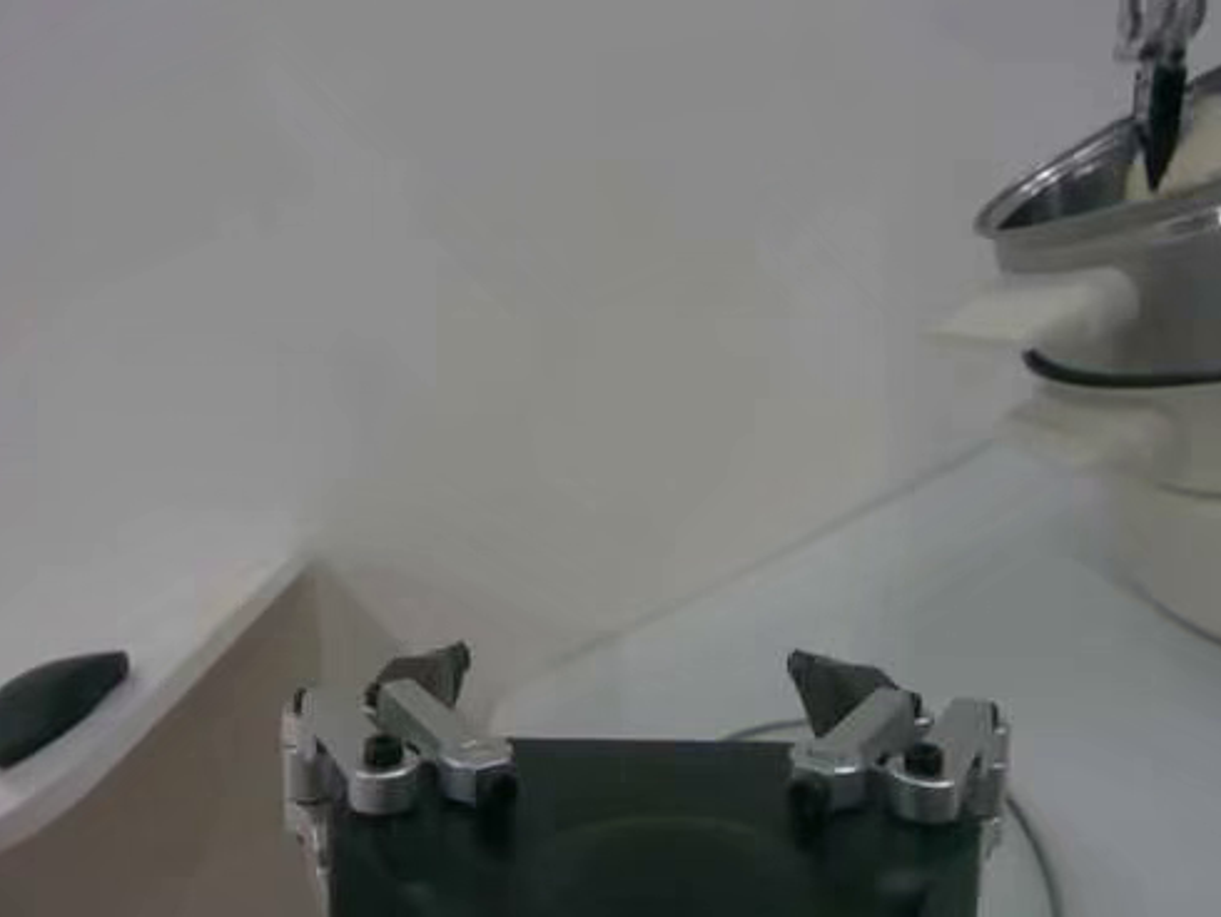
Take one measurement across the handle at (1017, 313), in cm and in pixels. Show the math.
Actual size ~ 7.4 cm
Opposite edges: (949, 320), (1137, 302)
Size in the image = sqrt((1137 - 949)**2 + (320 - 302)**2) = 189 px
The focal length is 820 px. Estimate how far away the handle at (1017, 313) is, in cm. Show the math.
Depth = focal length * actual size / size in the image = 820 * 7.4 / 189 = 32.1 cm
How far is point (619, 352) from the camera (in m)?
0.65
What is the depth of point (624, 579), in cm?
71.2
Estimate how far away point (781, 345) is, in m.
0.65
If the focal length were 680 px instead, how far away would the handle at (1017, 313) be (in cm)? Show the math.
Depth = focal length * actual size / size in the image = 680 * 7.4 / 189 = 26.6 cm
